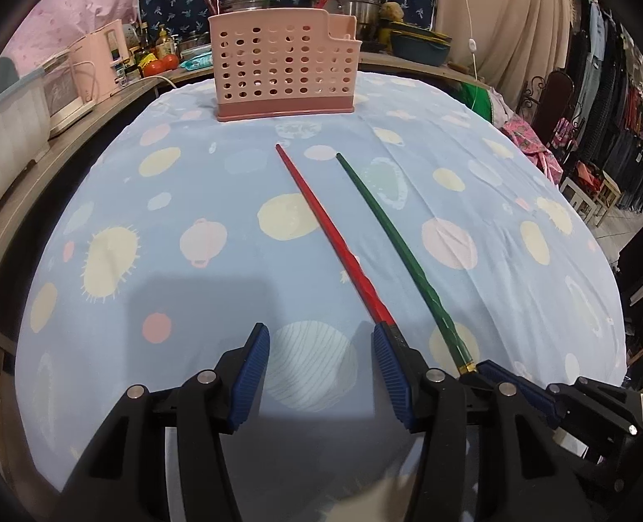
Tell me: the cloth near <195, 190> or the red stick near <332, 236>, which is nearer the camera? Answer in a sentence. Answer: That's the red stick.
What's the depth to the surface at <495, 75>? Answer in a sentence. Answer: The surface at <495, 75> sits about 85.6 centimeters away.
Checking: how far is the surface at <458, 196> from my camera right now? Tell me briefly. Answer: About 20.2 centimeters.
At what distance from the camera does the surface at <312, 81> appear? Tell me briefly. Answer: 26.0 centimeters from the camera.
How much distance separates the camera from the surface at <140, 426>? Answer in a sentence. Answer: The depth is 4.8 centimeters.
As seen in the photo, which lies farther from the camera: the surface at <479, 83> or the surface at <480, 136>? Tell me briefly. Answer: The surface at <479, 83>, by depth.
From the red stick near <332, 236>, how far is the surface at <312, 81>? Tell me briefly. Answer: Estimated: 22.7 centimeters.
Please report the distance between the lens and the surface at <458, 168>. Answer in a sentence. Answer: The camera is 23.2 centimeters from the surface at <458, 168>.
